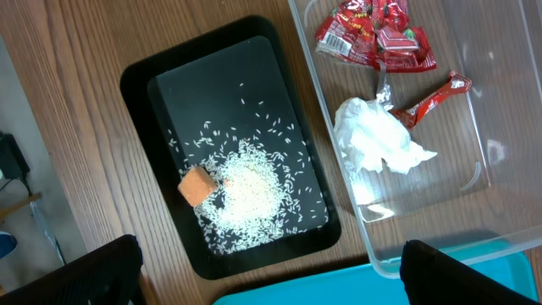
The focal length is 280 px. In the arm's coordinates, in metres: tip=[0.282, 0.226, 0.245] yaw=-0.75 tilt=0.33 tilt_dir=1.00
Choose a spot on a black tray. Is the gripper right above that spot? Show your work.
Black tray: at (163, 80)
Where the gripper would land: (283, 154)
Gap right in the image ≈ -0.150 m
Gap up in the image ≈ 0.091 m
Image right, in the arm's axes = (cos(yaw), sin(yaw)) = (cos(-0.75), sin(-0.75)) = (0.732, -0.682)
Image up, in the arm's axes = (-sin(yaw), cos(yaw)) = (0.682, 0.732)
Move = gap right * image right + gap up * image up = -0.150 * (0.732, -0.682) + 0.091 * (0.682, 0.732) = (-0.048, 0.169) m
New position = tip + move = (0.282, 0.226) + (-0.048, 0.169) = (0.234, 0.395) m
Length of the move = sqrt((-0.048)^2 + 0.169^2) = 0.176 m
Lined up (within 0.02 m)? 0.176 >= 0.02, so no
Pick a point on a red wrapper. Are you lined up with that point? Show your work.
Red wrapper: at (364, 19)
Where the gripper would land: (283, 154)
Gap right in the image ≈ 0.086 m
Gap up in the image ≈ 0.151 m
Image right, in the arm's axes = (cos(yaw), sin(yaw)) = (cos(-0.75), sin(-0.75)) = (0.732, -0.682)
Image up, in the arm's axes = (-sin(yaw), cos(yaw)) = (0.682, 0.732)
Move = gap right * image right + gap up * image up = 0.086 * (0.732, -0.682) + 0.151 * (0.682, 0.732) = (0.166, 0.052) m
New position = tip + move = (0.282, 0.226) + (0.166, 0.052) = (0.448, 0.278) m
Length of the move = sqrt(0.166^2 + 0.052^2) = 0.174 m
Lined up (within 0.02 m)? 0.174 >= 0.02, so no
